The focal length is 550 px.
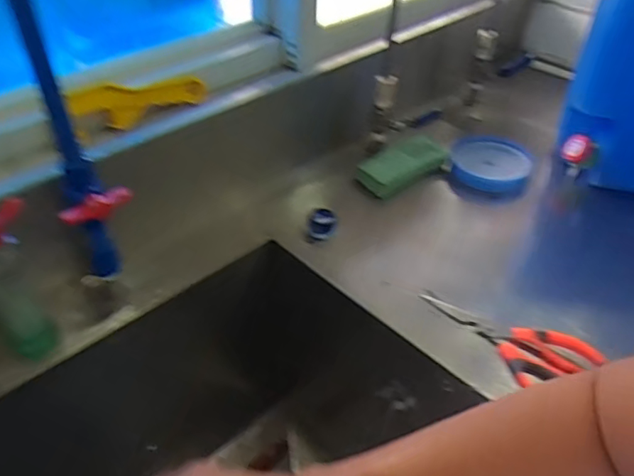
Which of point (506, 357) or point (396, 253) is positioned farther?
point (396, 253)

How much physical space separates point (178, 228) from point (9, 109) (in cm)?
23.8

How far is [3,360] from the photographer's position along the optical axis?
579 mm

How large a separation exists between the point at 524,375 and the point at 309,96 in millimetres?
486

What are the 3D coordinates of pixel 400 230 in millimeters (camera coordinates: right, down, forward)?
(115, -10, 766)

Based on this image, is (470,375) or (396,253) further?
(396,253)

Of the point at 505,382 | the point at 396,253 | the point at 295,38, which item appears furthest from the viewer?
the point at 295,38

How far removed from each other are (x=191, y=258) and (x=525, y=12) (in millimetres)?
847

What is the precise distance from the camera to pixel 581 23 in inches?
42.99

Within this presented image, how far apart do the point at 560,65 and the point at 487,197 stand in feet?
1.671

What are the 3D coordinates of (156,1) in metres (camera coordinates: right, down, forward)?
(-0.248, -0.365, 0.847)

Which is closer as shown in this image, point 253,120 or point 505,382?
point 505,382

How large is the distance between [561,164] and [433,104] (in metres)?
0.268

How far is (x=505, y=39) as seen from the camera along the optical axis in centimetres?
107.7

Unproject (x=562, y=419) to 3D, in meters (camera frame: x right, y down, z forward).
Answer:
(0.152, 0.112, 0.343)

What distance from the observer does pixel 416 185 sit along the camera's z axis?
2.681ft

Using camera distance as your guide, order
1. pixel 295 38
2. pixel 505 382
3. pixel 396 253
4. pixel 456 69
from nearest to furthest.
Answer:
pixel 505 382 → pixel 396 253 → pixel 295 38 → pixel 456 69

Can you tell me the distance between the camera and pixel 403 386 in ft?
2.119

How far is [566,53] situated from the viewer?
44.28 inches

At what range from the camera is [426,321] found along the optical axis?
2.045 ft

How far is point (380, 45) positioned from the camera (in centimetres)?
81.7

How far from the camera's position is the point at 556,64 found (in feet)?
3.761

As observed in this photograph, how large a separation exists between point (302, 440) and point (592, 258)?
20.87 inches
